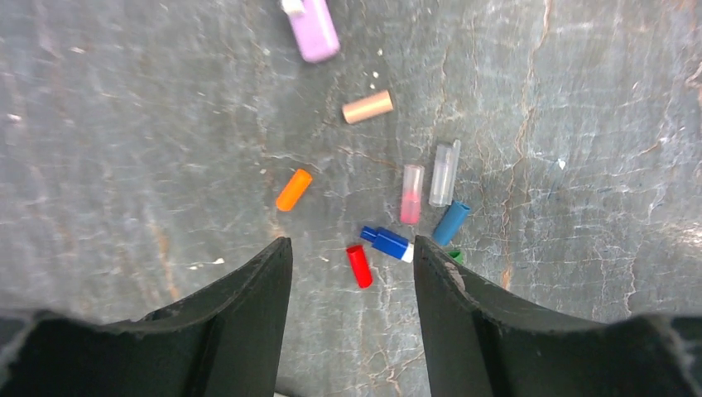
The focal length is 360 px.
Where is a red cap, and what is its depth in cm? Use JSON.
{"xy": [354, 251], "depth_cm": 25.5}
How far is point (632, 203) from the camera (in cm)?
23.0
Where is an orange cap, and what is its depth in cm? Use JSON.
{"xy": [300, 179], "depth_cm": 24.7}
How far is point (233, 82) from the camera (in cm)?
23.9
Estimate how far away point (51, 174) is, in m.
0.28
